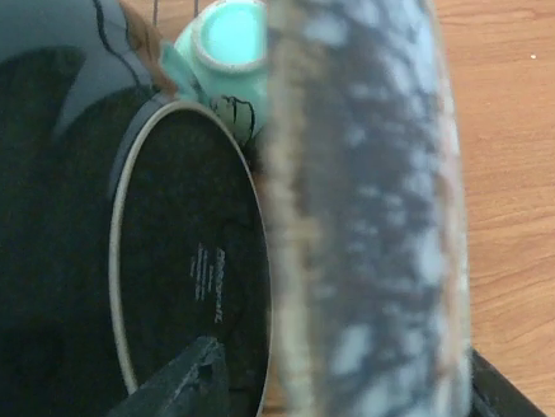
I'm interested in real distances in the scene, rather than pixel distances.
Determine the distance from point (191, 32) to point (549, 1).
29.3 cm
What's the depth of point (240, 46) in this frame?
27.8 cm
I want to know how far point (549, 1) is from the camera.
37.8 cm
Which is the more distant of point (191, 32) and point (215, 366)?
Point (191, 32)
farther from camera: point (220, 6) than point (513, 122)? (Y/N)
N
